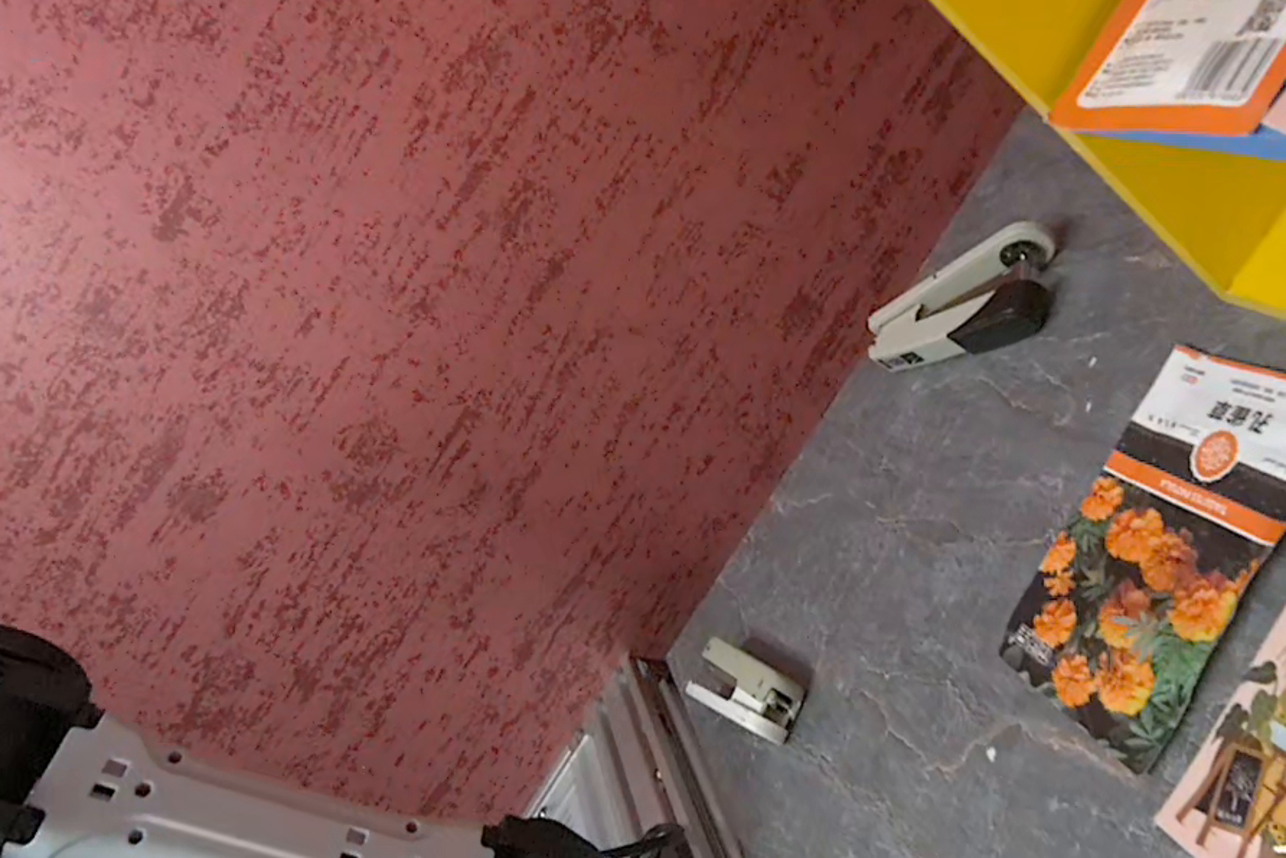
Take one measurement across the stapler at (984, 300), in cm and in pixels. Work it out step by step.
Physical span ~ 13.3 cm
Edge pixels: (882, 365), (1053, 258)
Span in pixels = sqrt((1053 - 882)**2 + (365 - 258)**2) = 202 px
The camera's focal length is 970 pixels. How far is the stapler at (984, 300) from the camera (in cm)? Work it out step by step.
Depth = focal length * physical span / span in pixels = 970 * 13.3 / 202 = 63.9 cm
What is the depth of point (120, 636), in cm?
70.1
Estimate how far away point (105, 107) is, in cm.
61.9
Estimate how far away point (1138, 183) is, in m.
0.444
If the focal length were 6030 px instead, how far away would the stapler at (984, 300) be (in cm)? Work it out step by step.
Depth = focal length * physical span / span in pixels = 6030 * 13.3 / 202 = 397.0 cm
